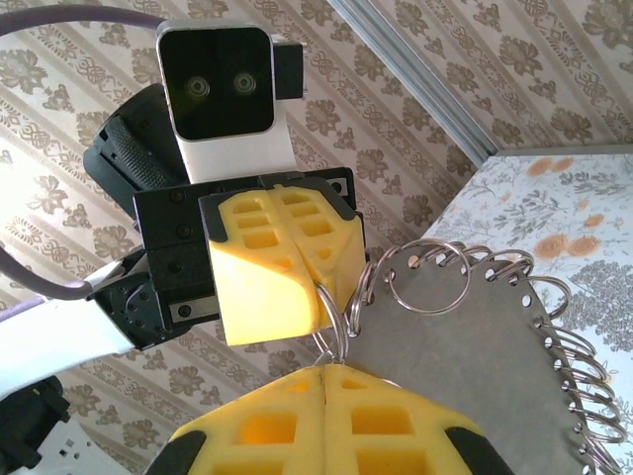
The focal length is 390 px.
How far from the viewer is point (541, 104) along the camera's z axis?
588 mm

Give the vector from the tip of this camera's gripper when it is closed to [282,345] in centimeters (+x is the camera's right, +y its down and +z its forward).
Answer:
(-7.7, 18.8, 70.2)

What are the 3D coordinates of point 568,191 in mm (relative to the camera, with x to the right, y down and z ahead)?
(341, -62, 523)

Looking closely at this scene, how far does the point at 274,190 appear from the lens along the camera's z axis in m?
0.150

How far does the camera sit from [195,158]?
0.527 ft

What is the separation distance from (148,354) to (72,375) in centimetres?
14.0

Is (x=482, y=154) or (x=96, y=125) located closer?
(x=96, y=125)

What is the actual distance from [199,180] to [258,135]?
0.105ft

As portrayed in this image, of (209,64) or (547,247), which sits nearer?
(209,64)

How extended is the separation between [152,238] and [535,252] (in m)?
0.487

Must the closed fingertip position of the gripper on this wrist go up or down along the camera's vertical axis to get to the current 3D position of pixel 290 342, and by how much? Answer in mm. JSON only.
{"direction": "down", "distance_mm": 183}

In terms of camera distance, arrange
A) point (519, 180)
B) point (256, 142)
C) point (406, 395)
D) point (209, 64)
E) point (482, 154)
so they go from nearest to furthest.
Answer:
point (406, 395)
point (209, 64)
point (256, 142)
point (519, 180)
point (482, 154)

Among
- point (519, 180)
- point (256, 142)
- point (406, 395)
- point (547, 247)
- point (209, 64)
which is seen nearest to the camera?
point (406, 395)

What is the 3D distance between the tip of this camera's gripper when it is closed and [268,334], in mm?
26

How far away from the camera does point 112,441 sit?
75.4 cm

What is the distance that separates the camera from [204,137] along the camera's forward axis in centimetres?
15.7

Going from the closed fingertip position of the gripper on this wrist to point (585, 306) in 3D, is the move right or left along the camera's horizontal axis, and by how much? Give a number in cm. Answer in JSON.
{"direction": "right", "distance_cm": 27.5}

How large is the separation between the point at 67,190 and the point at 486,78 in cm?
73.0

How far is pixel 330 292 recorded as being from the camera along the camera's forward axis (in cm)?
10.3

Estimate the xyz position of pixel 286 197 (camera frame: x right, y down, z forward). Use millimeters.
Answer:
(-12, -15, 146)

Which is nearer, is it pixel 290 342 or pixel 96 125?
pixel 96 125

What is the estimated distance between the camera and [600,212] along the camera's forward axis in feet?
1.505

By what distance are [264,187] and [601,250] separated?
43.2 cm

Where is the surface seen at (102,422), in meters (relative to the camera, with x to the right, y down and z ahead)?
(-0.423, 0.360, 0.743)

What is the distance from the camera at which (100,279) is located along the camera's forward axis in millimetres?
289

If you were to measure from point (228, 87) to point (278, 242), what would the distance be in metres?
0.072

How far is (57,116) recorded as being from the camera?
632 millimetres
